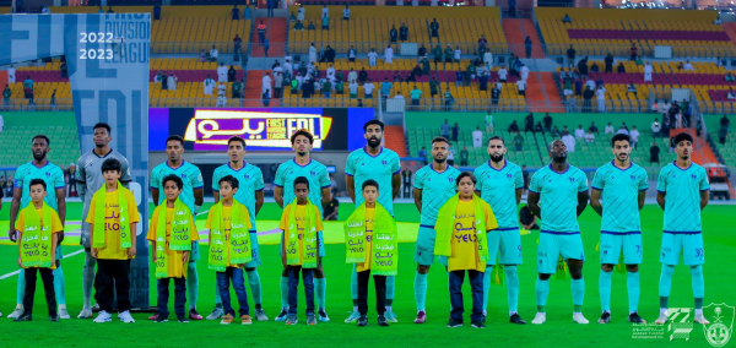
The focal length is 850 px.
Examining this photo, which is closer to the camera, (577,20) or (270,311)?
(270,311)

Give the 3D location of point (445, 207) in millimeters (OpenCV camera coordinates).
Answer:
(869, 376, 9500)

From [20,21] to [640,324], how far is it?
8229mm

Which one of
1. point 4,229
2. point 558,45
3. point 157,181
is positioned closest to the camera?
point 157,181

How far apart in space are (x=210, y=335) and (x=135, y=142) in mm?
3062

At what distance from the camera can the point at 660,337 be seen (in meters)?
8.70

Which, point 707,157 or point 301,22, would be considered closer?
point 707,157

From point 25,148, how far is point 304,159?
30.4m

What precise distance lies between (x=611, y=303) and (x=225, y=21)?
40442 mm

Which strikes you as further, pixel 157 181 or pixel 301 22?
pixel 301 22

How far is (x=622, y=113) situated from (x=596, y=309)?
3119 cm

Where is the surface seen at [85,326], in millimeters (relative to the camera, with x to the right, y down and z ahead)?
(-3040, 1642, 9156)

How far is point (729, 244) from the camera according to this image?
19234 millimetres

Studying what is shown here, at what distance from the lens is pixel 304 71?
42156mm

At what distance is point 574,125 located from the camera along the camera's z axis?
3981 cm

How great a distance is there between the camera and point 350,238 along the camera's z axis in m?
9.50

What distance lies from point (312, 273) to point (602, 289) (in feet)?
10.9

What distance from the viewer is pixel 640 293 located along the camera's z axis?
1213 cm

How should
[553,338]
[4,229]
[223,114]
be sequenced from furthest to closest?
[223,114] > [4,229] > [553,338]

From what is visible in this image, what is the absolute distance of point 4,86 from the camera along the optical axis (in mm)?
40844

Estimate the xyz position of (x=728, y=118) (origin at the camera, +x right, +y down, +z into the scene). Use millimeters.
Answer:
(16934, -2625, 40062)

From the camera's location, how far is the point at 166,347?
7992 millimetres

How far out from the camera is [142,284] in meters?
10.4
